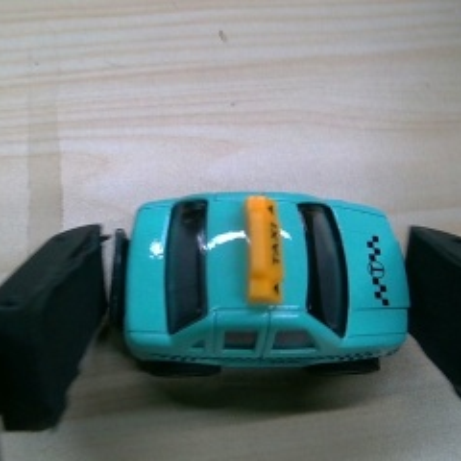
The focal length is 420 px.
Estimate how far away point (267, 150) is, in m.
0.126
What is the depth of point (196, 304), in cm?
7.6
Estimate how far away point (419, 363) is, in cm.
10.4
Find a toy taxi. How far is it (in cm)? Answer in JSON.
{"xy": [266, 283], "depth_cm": 7.2}
